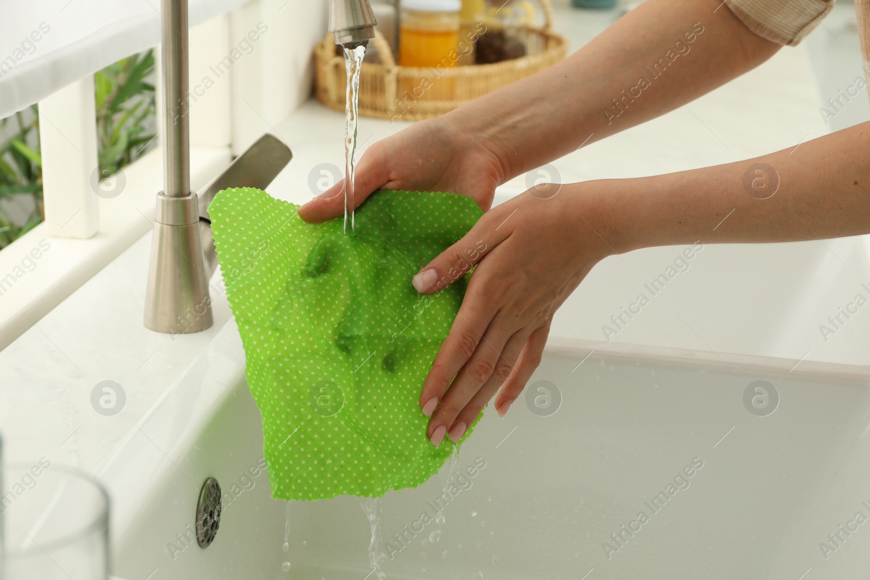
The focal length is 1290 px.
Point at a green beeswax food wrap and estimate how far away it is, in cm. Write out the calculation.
Location: (339, 334)
Edges: (334, 219), (352, 493)
Size in the image = √((352 − 334)² + (493 − 219)²) = 275 px
Real size ≈ 18.7 cm
Depth = focal length × real size ÷ size in the image = 1290 × 18.7 ÷ 275 = 87.7 cm
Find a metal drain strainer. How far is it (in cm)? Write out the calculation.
Location: (208, 512)
Edges: (204, 547), (212, 478)
Size in the image = √((212 − 204)² + (547 − 478)²) = 69 px
Real size ≈ 4.8 cm
Depth = focal length × real size ÷ size in the image = 1290 × 4.8 ÷ 69 = 89.7 cm
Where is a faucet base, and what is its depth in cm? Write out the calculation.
Location: (178, 279)
Edges: (162, 194), (179, 333)
Size in the image = √((179 − 162)² + (333 − 194)²) = 140 px
Real size ≈ 10.4 cm
Depth = focal length × real size ÷ size in the image = 1290 × 10.4 ÷ 140 = 95.8 cm
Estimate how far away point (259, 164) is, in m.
1.033
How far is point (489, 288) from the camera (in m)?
0.893
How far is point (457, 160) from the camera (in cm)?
103.0
